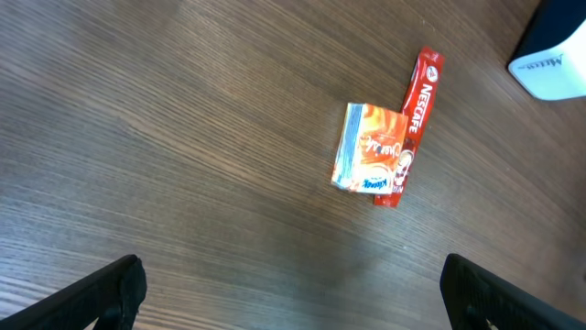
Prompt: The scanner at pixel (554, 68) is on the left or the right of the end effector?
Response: Right.

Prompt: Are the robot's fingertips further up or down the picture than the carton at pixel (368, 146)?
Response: Down.

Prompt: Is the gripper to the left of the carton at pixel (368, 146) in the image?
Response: Yep.

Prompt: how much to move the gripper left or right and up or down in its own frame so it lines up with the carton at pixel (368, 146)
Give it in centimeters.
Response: 6 cm right and 2 cm down.

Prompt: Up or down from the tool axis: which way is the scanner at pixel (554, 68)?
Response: Up.

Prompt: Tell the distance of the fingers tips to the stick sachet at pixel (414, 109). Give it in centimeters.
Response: 24 cm.

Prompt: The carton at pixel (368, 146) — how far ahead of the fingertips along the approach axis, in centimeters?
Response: 16 cm.

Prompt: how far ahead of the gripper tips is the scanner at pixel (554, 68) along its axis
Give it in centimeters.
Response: 24 cm.

